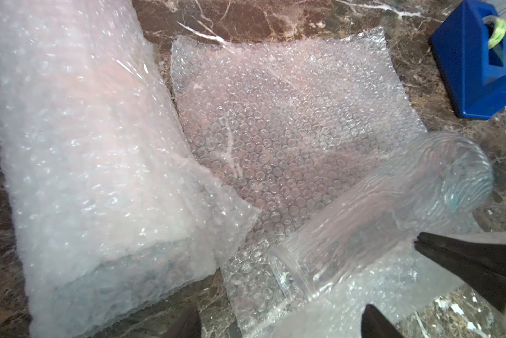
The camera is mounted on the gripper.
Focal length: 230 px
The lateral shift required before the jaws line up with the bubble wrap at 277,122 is three millimetres left.
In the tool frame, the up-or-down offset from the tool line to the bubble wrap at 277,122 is thirty-two millimetres up.
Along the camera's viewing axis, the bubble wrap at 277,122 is two hundred fifty-eight millimetres out.
